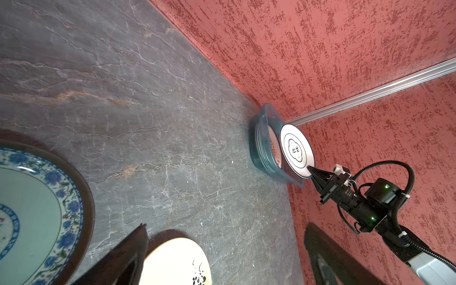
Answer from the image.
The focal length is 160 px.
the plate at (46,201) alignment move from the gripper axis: Left 18.0 centimetres, down 3.5 centimetres.
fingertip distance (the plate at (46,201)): 19.3 centimetres.
